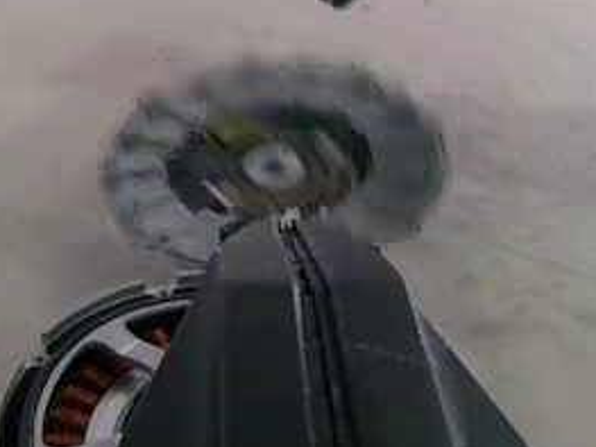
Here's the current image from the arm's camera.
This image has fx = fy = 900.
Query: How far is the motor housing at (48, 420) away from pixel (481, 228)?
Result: 0.156 m.
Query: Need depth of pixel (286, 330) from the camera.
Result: 0.072 m.
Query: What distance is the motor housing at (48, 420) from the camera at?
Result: 0.147 m.
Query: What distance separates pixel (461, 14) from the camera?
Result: 0.441 m.
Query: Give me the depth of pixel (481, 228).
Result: 0.266 m.
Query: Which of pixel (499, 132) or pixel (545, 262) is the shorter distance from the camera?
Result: Pixel (545, 262).
